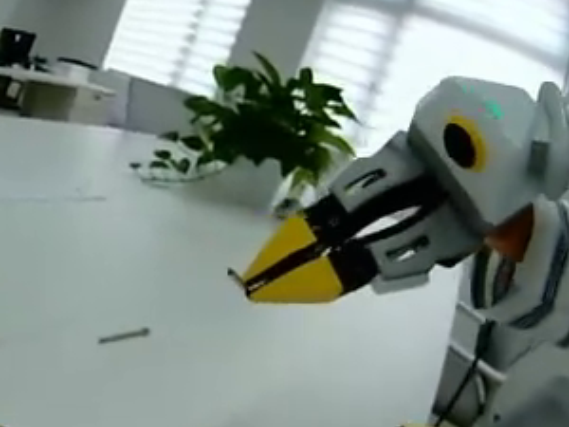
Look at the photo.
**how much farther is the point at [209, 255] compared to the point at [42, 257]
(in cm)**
by 20.3cm

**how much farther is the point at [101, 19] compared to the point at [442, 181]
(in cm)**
by 383.4cm

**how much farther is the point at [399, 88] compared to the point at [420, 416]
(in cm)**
by 206.7cm

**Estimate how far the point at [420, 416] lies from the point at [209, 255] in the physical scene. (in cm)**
Best guess: 36.0cm.

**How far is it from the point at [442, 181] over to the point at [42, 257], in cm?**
My estimate is 38.1cm.

